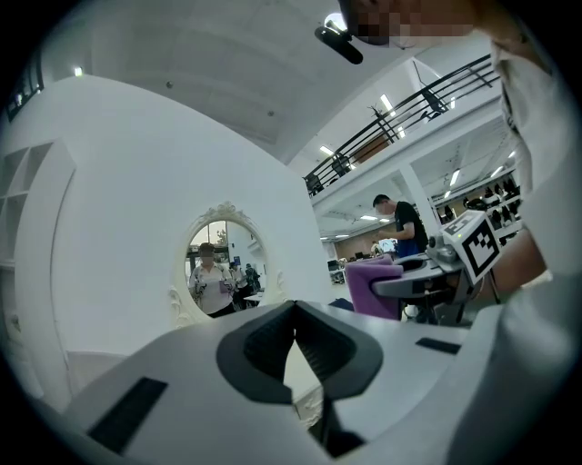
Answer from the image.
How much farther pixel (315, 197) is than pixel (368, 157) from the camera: 3.3 feet.
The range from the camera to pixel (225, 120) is 10.9 feet.
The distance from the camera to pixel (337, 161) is 10.2 feet.
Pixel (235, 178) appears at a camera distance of 2.8 feet.
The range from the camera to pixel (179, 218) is 1.9 feet.
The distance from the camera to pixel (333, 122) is 11.0 feet.
